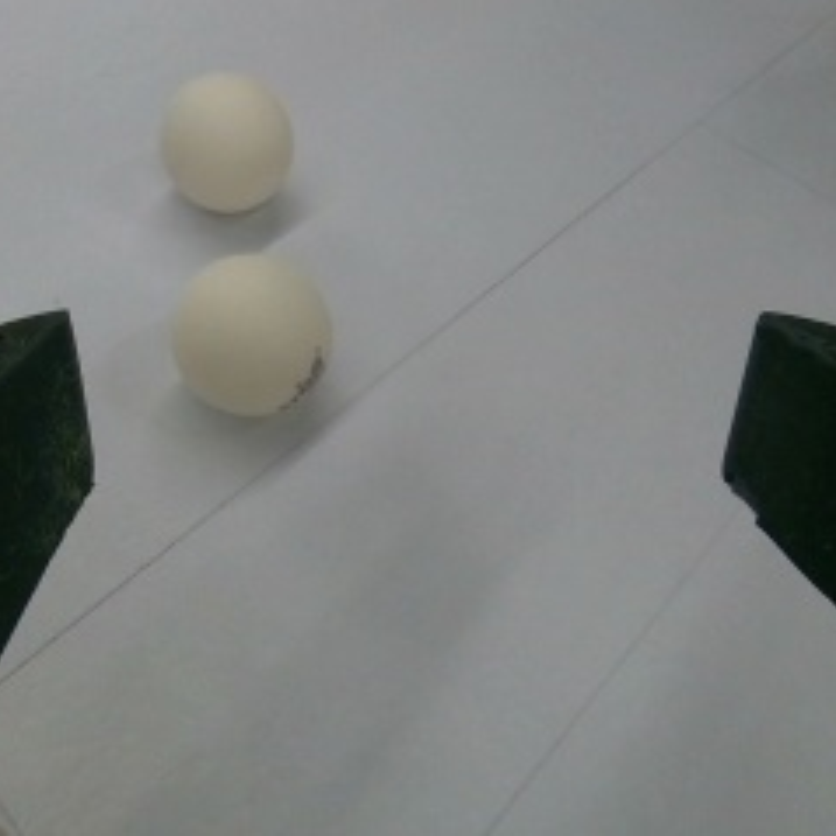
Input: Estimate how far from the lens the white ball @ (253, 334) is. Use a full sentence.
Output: The estimated depth of the white ball @ (253, 334) from the camera is 6.9 inches.
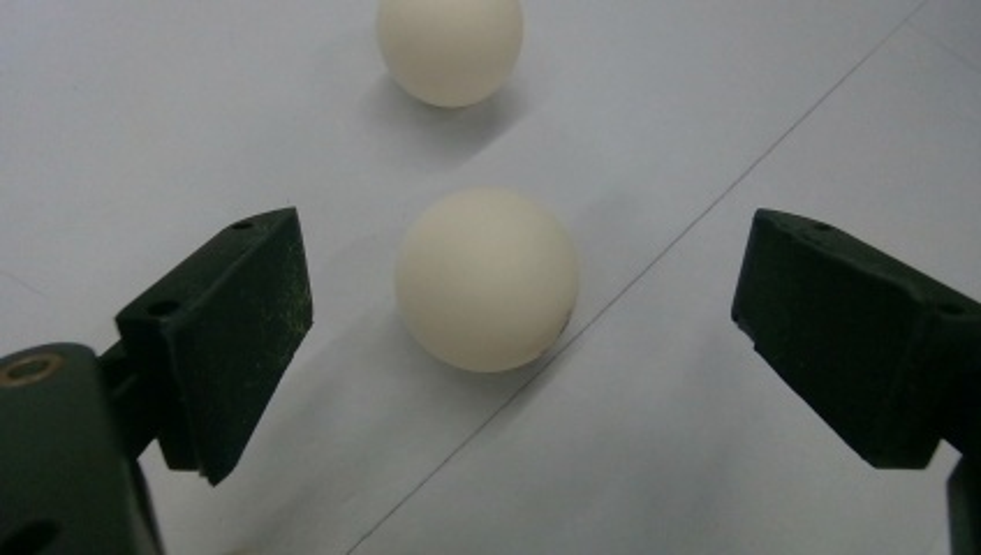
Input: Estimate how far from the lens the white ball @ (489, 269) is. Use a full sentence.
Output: The estimated depth of the white ball @ (489, 269) from the camera is 3.8 inches.
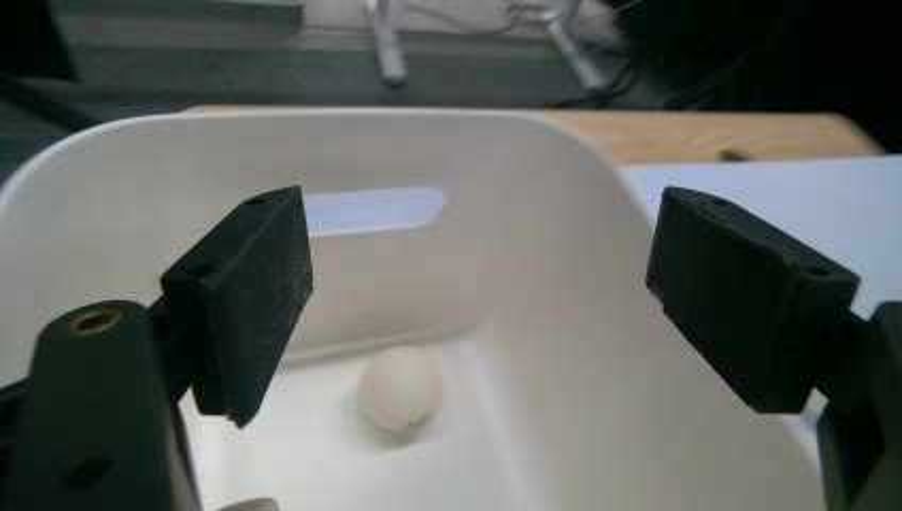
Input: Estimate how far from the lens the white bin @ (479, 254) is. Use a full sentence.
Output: The estimated depth of the white bin @ (479, 254) from the camera is 9.1 inches.
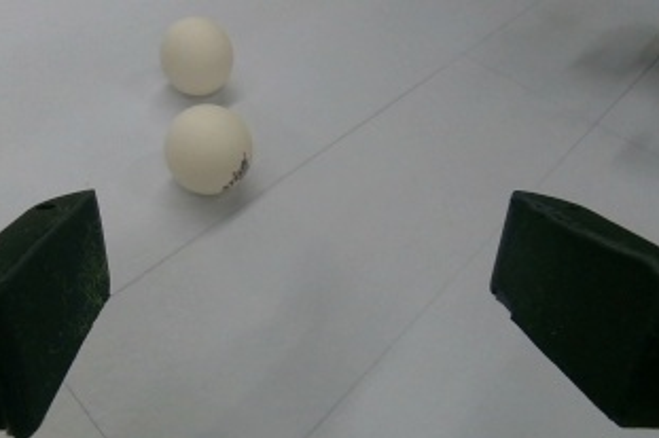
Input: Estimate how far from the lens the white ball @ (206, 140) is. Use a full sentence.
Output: The estimated depth of the white ball @ (206, 140) from the camera is 7.7 inches.
